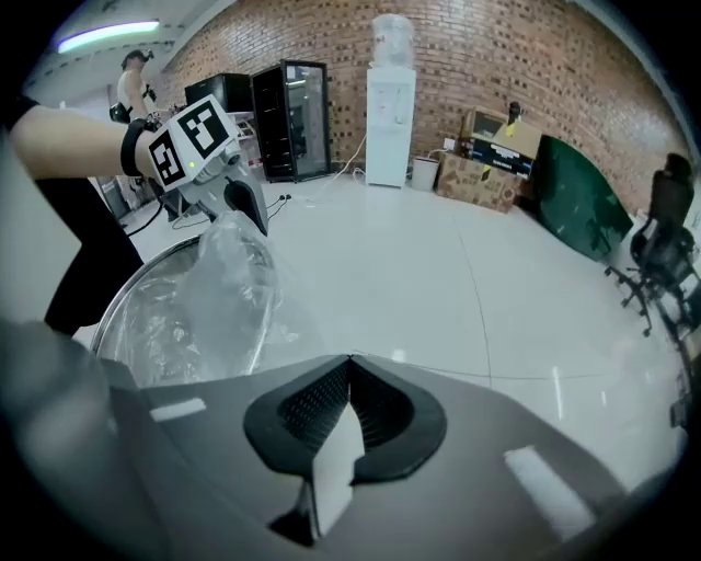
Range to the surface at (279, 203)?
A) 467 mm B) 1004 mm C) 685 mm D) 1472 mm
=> B) 1004 mm
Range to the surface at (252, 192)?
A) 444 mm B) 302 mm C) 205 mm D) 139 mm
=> C) 205 mm
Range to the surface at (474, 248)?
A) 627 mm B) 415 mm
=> A) 627 mm
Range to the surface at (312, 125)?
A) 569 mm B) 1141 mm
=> B) 1141 mm
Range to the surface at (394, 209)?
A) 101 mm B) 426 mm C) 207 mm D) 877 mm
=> D) 877 mm
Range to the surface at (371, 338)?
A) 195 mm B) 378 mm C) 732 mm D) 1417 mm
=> B) 378 mm
